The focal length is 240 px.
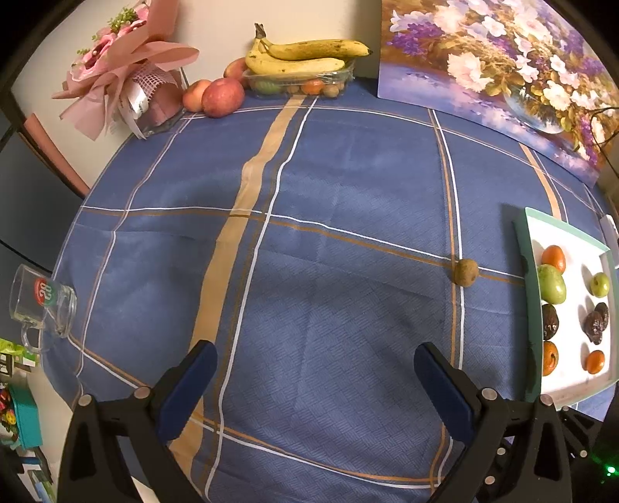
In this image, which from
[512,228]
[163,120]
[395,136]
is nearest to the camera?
[512,228]

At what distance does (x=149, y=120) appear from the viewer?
30.3 centimetres

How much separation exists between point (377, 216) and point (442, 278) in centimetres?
8.7

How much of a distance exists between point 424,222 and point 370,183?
2.81 inches

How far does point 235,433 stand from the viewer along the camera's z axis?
6.26 inches

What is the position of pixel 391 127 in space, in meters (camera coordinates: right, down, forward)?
(0.109, -0.202, 0.275)

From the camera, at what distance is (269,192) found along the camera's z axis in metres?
0.243

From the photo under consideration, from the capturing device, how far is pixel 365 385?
17.0 centimetres

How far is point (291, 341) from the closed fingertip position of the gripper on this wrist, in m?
0.064

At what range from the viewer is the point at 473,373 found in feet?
0.534

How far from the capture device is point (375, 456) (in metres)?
0.145

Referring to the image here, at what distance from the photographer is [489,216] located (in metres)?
0.216

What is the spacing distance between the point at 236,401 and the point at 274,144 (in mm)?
293

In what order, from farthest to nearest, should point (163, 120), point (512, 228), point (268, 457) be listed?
1. point (163, 120)
2. point (512, 228)
3. point (268, 457)

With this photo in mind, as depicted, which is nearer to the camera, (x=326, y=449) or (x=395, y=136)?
(x=326, y=449)

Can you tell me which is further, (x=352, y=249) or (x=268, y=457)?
(x=352, y=249)

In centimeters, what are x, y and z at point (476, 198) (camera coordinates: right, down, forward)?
(19.4, -8.7, 22.5)

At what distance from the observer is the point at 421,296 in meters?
0.193

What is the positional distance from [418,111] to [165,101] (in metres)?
0.447

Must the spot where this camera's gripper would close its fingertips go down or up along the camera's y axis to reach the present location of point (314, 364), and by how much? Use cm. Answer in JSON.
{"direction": "down", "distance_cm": 3.9}

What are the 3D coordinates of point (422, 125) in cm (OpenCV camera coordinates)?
(16.2, -21.8, 27.6)

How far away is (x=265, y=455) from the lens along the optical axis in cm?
15.0

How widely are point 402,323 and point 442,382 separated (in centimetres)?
11.2

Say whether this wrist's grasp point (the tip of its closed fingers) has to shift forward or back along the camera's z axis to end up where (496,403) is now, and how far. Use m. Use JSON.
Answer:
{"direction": "back", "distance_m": 0.077}

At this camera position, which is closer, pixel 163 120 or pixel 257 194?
pixel 257 194

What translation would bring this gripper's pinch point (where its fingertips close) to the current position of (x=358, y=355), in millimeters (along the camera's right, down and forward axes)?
(37, 32, 49)

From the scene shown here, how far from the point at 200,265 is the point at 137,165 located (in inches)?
11.06
